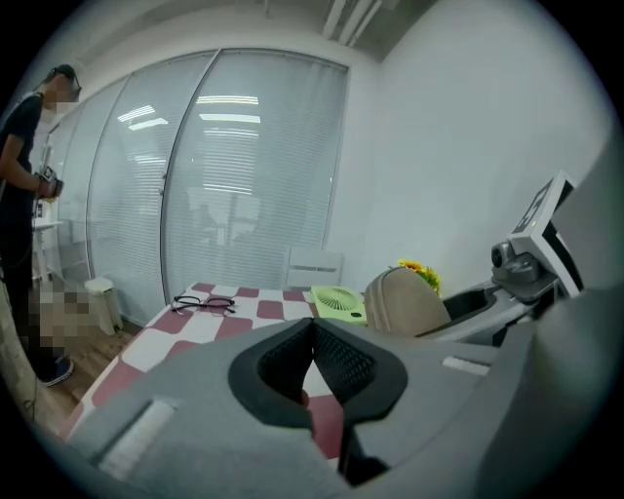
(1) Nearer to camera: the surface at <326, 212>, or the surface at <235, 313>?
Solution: The surface at <235, 313>
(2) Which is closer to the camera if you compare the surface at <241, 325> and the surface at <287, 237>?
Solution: The surface at <241, 325>
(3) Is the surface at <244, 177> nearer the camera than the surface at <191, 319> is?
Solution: No
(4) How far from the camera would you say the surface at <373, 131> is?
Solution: ~34.0 inches
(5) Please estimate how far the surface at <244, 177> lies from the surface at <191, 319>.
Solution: ~31.7 inches
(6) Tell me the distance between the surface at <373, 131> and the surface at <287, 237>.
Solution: ~39.4 inches
